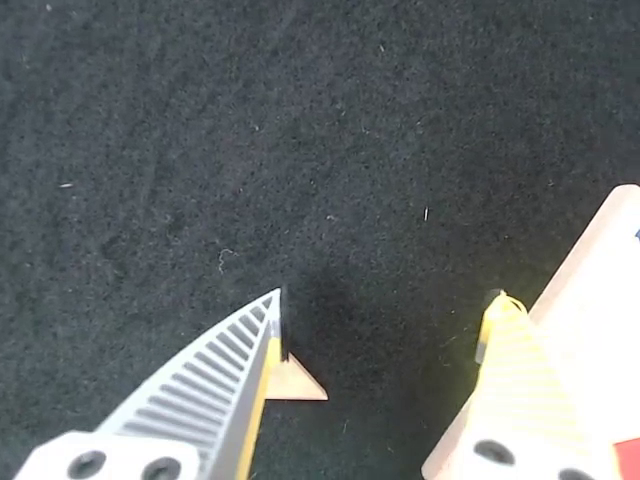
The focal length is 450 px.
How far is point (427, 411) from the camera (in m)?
0.153
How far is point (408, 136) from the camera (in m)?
0.149
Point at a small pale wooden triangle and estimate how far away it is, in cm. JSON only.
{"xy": [298, 381], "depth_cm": 14.5}
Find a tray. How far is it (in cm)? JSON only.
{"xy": [600, 290], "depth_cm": 15.5}
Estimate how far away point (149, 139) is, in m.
0.140
